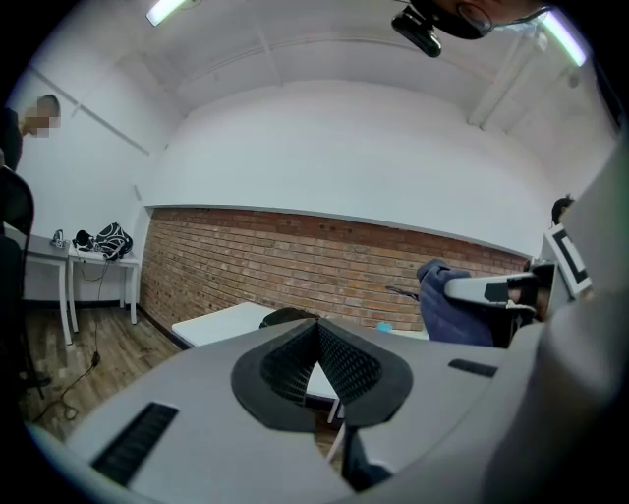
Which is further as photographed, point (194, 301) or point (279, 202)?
point (194, 301)

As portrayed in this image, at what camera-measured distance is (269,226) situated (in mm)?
1080

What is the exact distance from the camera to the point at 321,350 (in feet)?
0.32

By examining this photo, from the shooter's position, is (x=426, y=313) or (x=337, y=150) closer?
(x=426, y=313)

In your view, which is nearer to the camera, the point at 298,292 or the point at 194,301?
the point at 298,292

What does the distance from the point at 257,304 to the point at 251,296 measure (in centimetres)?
7.3

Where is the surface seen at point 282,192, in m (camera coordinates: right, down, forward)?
(-0.212, -0.375, 0.948)

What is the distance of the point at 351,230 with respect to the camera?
0.99 m

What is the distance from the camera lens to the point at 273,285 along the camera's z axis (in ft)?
3.29

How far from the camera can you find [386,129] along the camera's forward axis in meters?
0.90

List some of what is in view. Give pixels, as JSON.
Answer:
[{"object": "strip light", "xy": [168, 9]}]

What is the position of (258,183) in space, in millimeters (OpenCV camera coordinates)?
(-401, -470, 990)

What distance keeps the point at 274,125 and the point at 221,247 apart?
116.6cm

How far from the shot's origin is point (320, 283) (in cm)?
96.0

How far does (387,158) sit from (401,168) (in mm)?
117

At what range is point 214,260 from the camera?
1.11 meters

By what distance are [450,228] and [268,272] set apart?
1263 millimetres

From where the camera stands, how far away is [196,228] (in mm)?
1202
